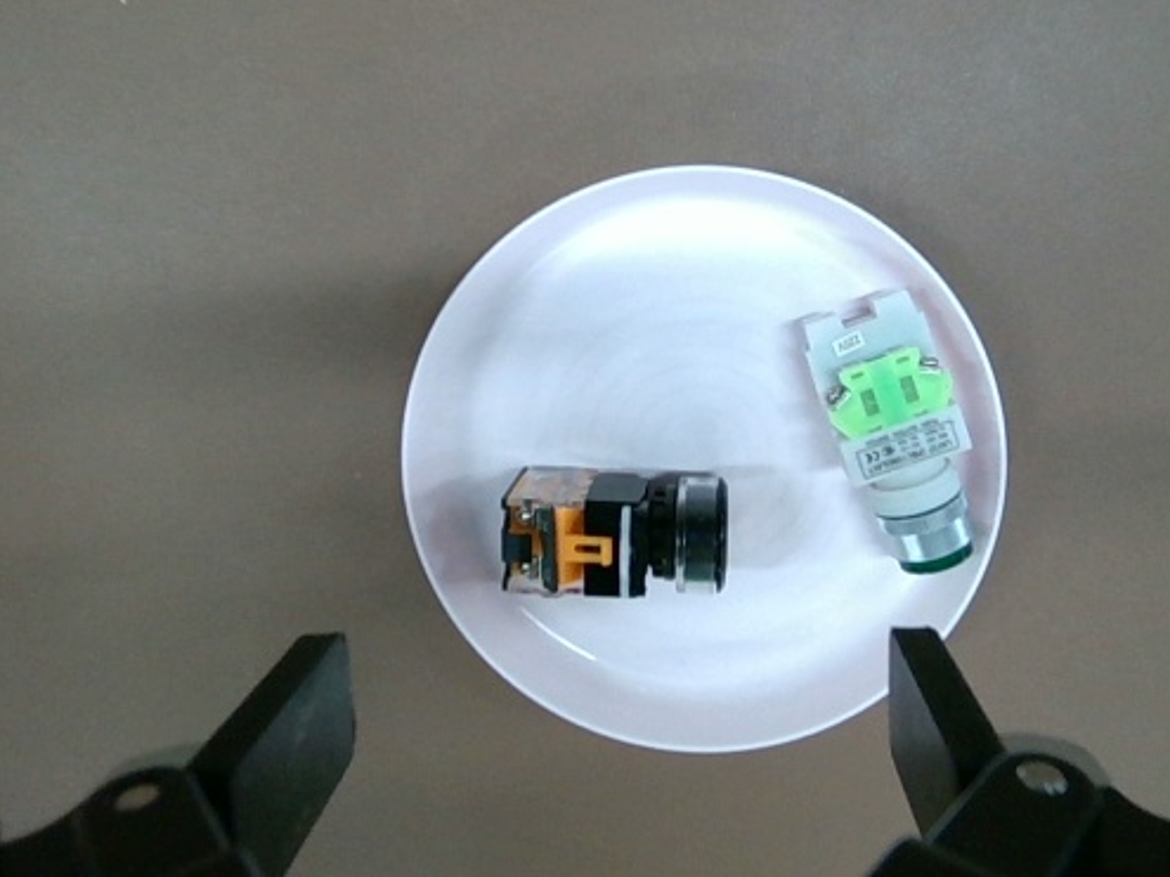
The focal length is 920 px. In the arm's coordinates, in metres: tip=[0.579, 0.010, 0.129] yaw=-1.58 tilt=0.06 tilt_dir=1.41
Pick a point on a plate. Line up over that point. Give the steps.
Plate: pixel (622, 334)
Where the gripper would land: (664, 454)
Gap right in the image ≈ -0.012 m
Gap up in the image ≈ 0.039 m
Image right, in the arm's axes = (cos(yaw), sin(yaw)) = (cos(-1.58), sin(-1.58)) = (-0.009, -1.000)
Image up, in the arm's axes = (-sin(yaw), cos(yaw)) = (1.000, -0.009)
Move = gap right × image right + gap up × image up = -0.012 × (-0.009, -1.000) + 0.039 × (1.000, -0.009) = (0.039, 0.012) m
Target = tip + move = (0.579, 0.010) + (0.039, 0.012) = (0.618, 0.022) m
Distance to move = √(0.039² + 0.012²) = 0.041 m
Already lined up (within 0.02 m)? 0.041 ≥ 0.02, so no
